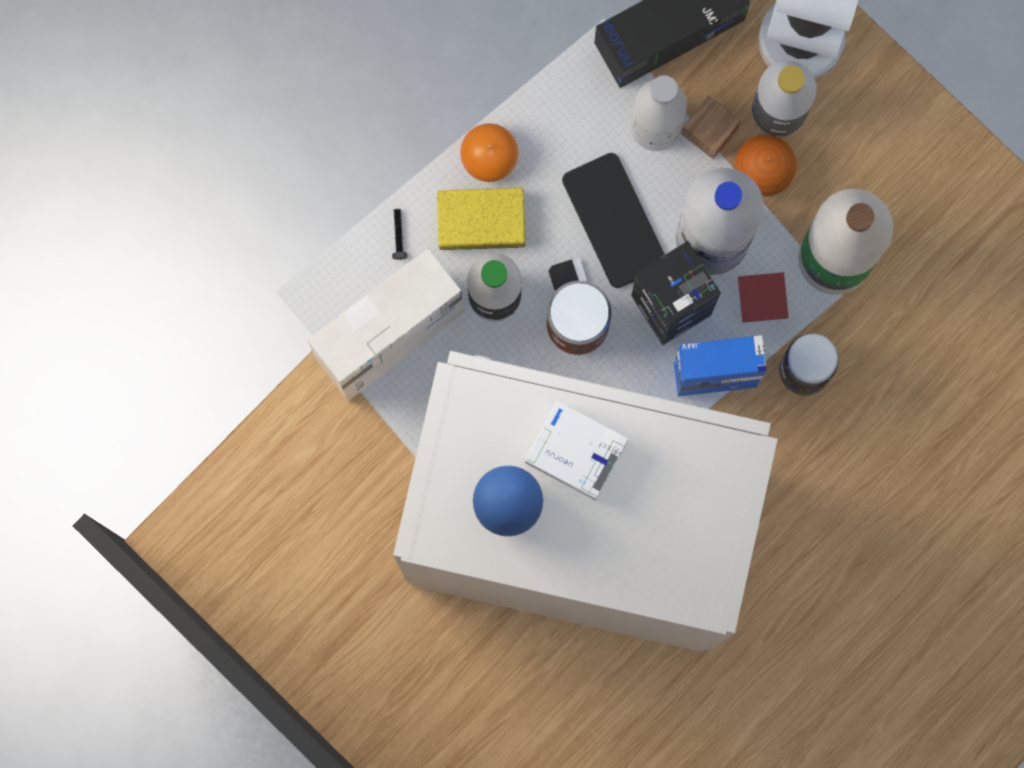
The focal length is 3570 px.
Question: Report the depth value at the phone at pixel (x=612, y=218).
Answer: 13.9 ft.

Question: I'd like to know the distance between pixel (x=456, y=383) and the box at pixel (x=576, y=450).
Answer: 0.5 ft.

Question: At what distance from the camera does the box at pixel (x=576, y=450) appear?
Answer: 12.1 ft.

